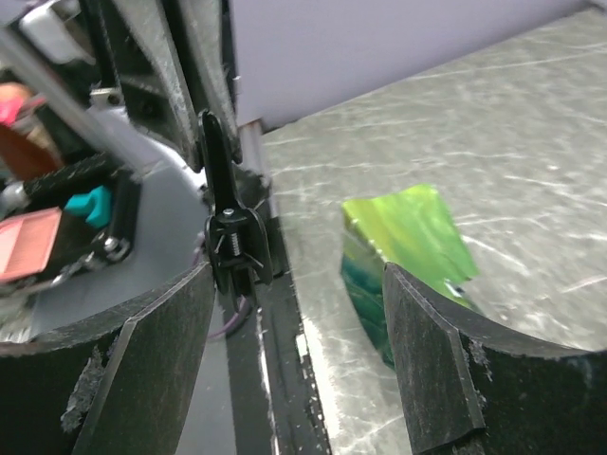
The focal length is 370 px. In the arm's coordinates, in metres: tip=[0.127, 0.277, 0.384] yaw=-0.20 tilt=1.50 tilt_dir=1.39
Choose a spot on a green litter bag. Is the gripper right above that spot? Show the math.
Green litter bag: pixel (405, 227)
Where the gripper would land: (396, 418)
Gap right in the image ~ 0.047 m
Gap up in the image ~ 0.147 m
Image right, in the arm's axes = (cos(yaw), sin(yaw)) = (cos(-0.20), sin(-0.20)) = (0.980, -0.199)
Image up, in the arm's axes = (-sin(yaw), cos(yaw)) = (0.199, 0.980)
Move = gap right * image right + gap up * image up = 0.047 * (0.980, -0.199) + 0.147 * (0.199, 0.980) = (0.075, 0.135) m
New position = tip + move = (0.127, 0.277) + (0.075, 0.135) = (0.202, 0.412) m
Distance to move = sqrt(0.075**2 + 0.135**2) = 0.154 m
Lined up (within 0.02 m)? 0.154 >= 0.02, so no
